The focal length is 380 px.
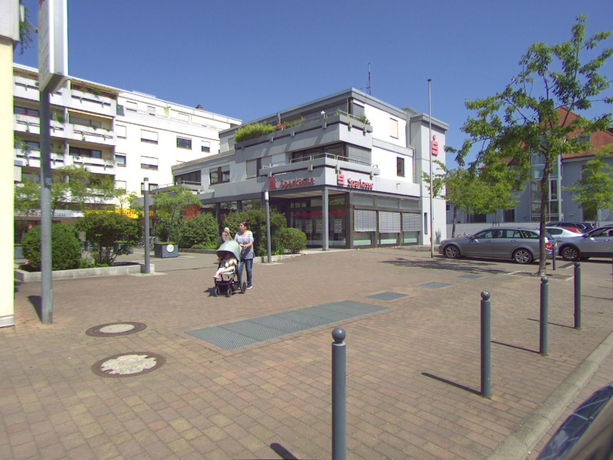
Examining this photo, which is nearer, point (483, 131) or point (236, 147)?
point (483, 131)

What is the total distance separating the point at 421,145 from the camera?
28885mm

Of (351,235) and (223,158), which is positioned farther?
(223,158)

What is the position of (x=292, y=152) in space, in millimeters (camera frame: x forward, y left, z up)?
(25872, 972, 5089)

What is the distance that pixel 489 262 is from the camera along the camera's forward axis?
1591 cm

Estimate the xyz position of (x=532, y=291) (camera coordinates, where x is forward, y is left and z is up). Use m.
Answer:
(9.44, -5.31, -1.38)

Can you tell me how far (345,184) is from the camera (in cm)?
2179

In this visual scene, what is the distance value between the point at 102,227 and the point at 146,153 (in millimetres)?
29670

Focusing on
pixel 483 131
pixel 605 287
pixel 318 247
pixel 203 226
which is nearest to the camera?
pixel 605 287

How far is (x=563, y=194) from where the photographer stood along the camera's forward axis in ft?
112

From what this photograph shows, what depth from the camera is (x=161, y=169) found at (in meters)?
39.9

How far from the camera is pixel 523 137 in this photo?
12091mm

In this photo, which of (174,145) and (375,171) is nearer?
(375,171)

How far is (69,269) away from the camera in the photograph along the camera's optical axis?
10.9 meters

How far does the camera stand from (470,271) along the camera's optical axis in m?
12.8

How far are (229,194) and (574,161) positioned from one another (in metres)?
30.0

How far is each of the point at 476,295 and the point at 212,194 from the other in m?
22.2

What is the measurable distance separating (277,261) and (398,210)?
40.9 feet

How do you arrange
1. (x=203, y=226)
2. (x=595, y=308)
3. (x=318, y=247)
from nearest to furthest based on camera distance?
(x=595, y=308) → (x=318, y=247) → (x=203, y=226)

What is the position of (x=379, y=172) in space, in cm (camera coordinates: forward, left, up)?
(2448, -460, 351)

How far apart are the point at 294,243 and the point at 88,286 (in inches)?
414

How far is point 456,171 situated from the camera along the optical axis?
2059cm

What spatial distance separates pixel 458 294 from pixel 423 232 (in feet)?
68.9
